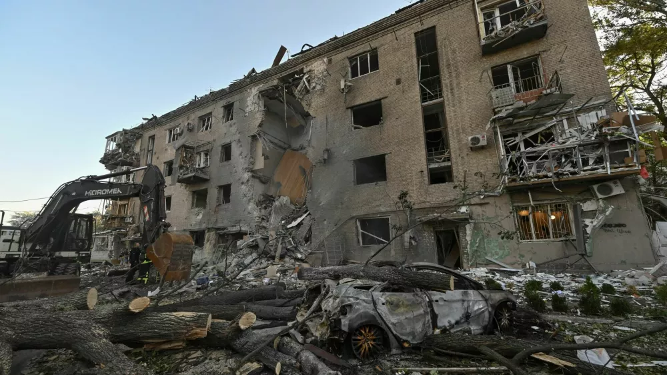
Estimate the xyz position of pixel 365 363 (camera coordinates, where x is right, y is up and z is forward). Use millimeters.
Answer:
(467, -2600, 4074)

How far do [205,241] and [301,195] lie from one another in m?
7.03

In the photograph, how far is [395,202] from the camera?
12.3 m

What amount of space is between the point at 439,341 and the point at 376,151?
32.5 feet

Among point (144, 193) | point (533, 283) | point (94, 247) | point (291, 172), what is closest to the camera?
point (533, 283)

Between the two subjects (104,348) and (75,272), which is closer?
(104,348)

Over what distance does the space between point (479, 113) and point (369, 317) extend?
10488 mm

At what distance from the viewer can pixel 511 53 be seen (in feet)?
37.9

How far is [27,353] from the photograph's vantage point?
4.40 m

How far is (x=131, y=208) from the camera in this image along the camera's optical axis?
22484 millimetres

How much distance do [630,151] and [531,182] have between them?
113 inches

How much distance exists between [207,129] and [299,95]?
26.5 feet

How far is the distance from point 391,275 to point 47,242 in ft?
37.2

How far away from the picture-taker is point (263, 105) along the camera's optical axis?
17391mm

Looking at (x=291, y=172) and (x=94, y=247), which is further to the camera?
(x=94, y=247)

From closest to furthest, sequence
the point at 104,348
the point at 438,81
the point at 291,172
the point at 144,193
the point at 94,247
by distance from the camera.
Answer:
the point at 104,348
the point at 144,193
the point at 438,81
the point at 291,172
the point at 94,247

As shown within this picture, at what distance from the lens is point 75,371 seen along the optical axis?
12.1 ft

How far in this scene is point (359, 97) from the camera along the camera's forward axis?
14.3m

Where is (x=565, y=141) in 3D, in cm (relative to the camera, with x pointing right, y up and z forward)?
(817, 163, 975)

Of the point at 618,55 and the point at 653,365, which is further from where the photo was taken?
the point at 618,55

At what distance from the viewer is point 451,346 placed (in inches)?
167

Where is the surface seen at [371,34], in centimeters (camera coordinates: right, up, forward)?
(201, 815, 1471)

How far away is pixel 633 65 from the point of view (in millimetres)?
14984
